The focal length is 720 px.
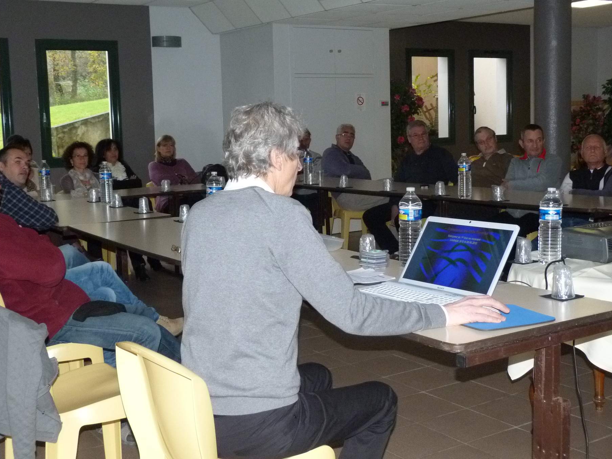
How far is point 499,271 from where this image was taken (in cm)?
212

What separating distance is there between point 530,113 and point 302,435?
37.2ft

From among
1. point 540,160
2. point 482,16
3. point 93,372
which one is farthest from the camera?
point 482,16

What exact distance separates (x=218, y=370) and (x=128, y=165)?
20.5 feet

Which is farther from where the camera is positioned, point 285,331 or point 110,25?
point 110,25

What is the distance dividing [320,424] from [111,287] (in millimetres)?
1995

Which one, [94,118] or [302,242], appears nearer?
[302,242]

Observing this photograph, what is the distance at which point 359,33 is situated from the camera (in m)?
8.66

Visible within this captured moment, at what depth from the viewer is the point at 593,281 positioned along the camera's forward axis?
2.49 meters

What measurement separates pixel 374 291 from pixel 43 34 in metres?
6.88

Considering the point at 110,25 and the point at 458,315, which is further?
the point at 110,25

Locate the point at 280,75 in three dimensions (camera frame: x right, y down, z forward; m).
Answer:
(-0.30, -1.75, 8.18)

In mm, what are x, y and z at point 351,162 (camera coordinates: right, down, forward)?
(459, -666, 7189)

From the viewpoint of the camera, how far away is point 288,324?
5.66 feet

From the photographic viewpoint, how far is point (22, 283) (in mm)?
2616

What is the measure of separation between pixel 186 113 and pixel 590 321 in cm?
750

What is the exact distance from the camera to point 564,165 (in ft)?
22.1

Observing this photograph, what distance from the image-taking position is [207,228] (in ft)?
5.67

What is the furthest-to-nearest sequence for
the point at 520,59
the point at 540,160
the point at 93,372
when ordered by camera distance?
the point at 520,59 > the point at 540,160 > the point at 93,372

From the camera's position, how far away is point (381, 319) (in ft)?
5.86

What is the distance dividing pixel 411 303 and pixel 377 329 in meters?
0.15

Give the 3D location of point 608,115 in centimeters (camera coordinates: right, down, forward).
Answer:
(476, -180, 1137)

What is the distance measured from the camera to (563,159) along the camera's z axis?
6.79 metres
